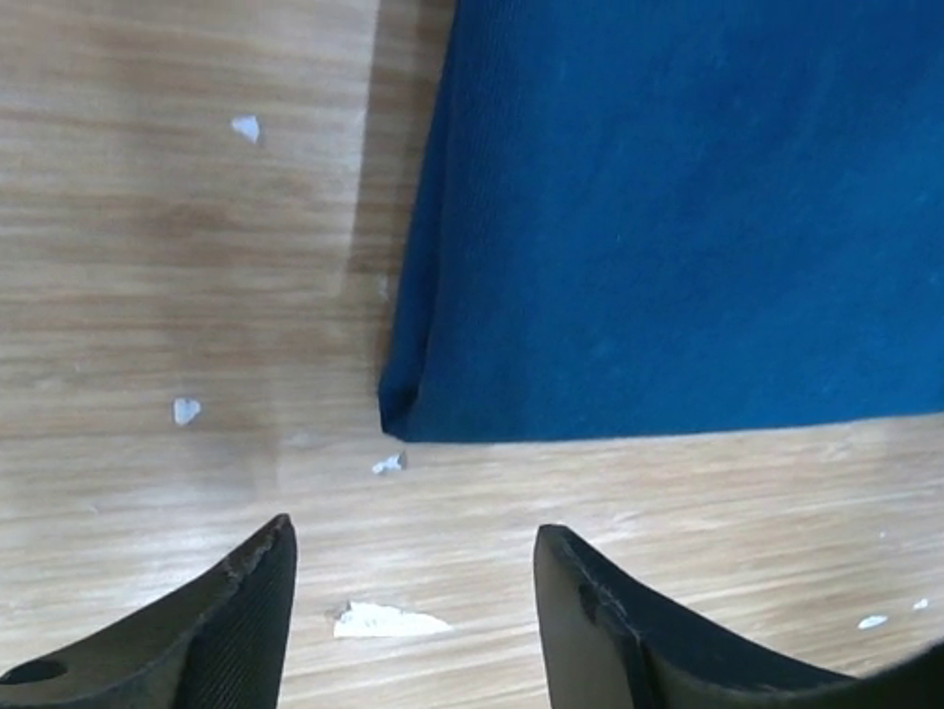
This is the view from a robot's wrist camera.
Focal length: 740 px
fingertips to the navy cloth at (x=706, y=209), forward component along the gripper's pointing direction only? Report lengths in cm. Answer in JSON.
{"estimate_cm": 4.4}
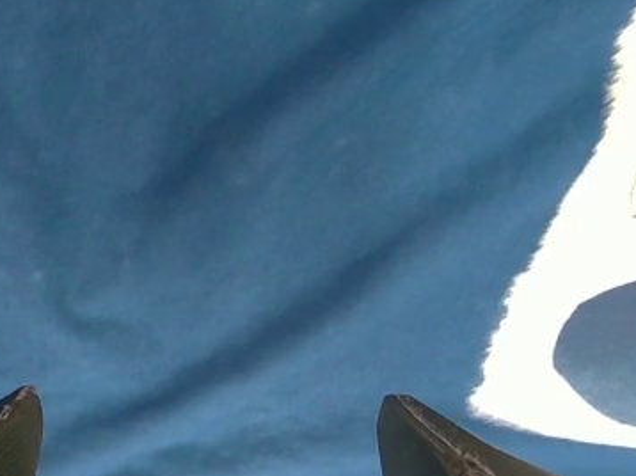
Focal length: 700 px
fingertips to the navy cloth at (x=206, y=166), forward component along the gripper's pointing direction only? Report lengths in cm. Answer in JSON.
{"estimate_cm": 7.5}
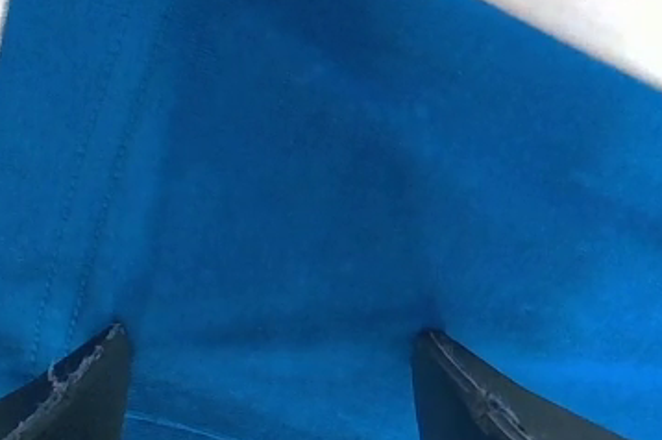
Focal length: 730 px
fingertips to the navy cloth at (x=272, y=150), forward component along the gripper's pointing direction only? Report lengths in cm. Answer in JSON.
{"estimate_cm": 2.4}
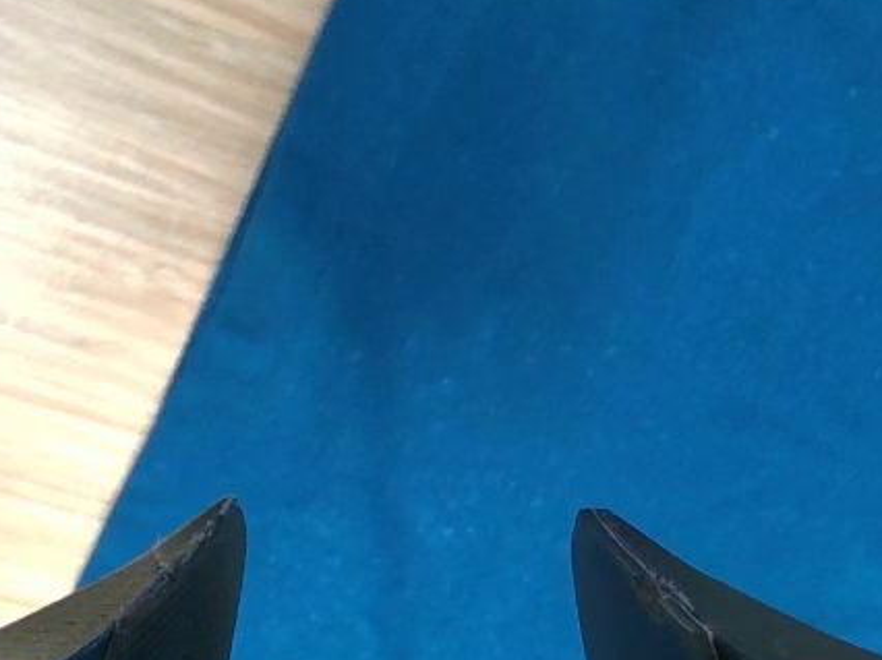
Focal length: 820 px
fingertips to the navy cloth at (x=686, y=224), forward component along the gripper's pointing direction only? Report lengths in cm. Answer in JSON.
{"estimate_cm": 7.1}
